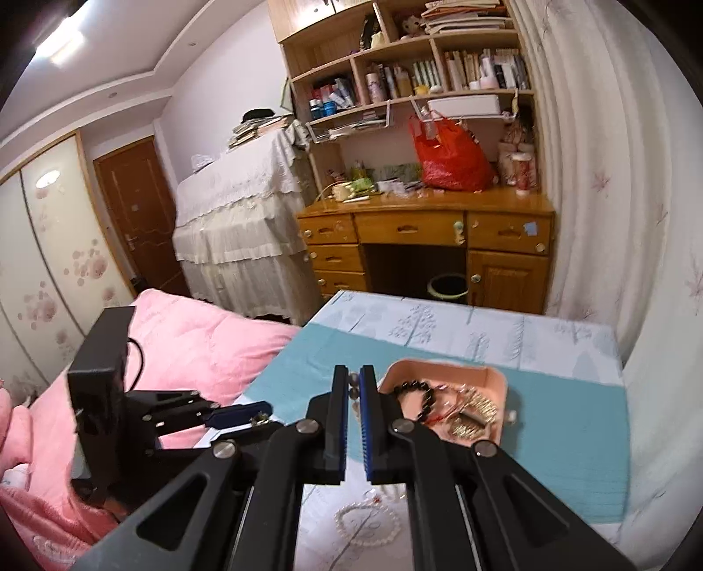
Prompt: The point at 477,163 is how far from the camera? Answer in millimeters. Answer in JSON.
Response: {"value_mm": 913}

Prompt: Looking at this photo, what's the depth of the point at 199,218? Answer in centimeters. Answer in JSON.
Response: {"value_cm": 176.9}

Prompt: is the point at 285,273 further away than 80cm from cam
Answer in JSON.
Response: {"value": true}

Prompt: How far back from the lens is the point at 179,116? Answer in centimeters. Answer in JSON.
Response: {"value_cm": 187.6}

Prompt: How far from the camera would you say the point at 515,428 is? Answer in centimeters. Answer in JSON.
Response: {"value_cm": 28.9}

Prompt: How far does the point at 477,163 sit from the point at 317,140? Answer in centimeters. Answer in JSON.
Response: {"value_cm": 80.0}

